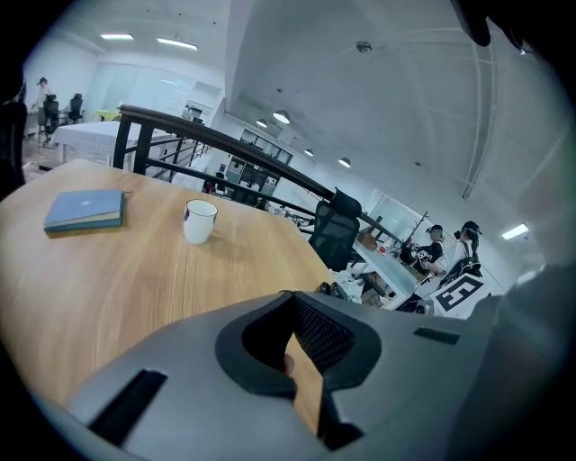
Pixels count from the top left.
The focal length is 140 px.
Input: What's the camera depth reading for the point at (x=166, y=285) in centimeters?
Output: 19 centimetres
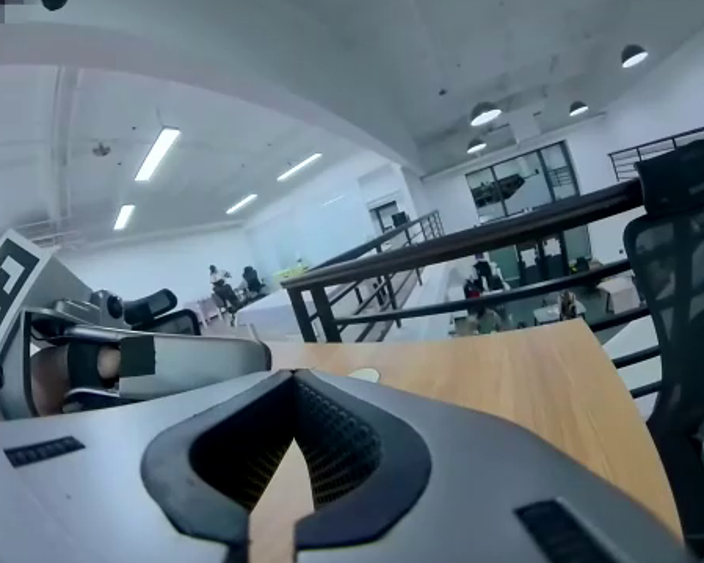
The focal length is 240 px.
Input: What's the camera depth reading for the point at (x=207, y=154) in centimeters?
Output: 329 centimetres
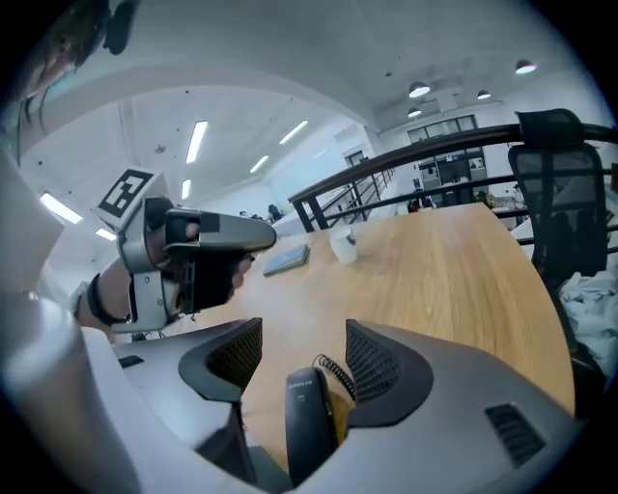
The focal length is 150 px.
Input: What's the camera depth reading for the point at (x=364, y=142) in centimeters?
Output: 376 centimetres
